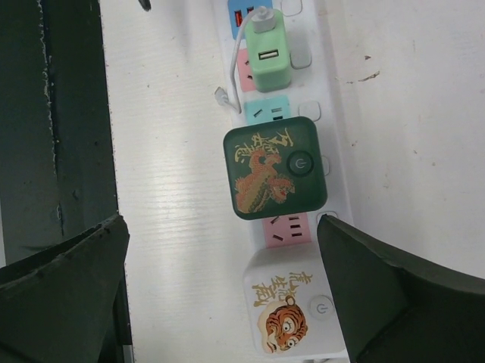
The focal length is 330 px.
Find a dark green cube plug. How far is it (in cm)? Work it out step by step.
Position in the image: (271, 149)
Edge pixels: (228, 176), (321, 161)
Span in the image = sqrt((321 - 228)^2 + (176 - 161)^2) = 94 px
Actual span ≈ 5.4 cm
Distance = focal length * actual span / span in the image = 330 * 5.4 / 94 = 19.0 cm
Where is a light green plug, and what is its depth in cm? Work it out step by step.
Position in the image: (269, 56)
Edge pixels: (248, 54), (288, 47)
Span in the image = sqrt((288 - 248)^2 + (54 - 47)^2) = 41 px
Actual span ≈ 2.5 cm
Distance = focal length * actual span / span in the image = 330 * 2.5 / 41 = 20.1 cm
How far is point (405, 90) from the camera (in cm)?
25.7
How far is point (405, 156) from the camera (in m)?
0.256
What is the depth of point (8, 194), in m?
0.325
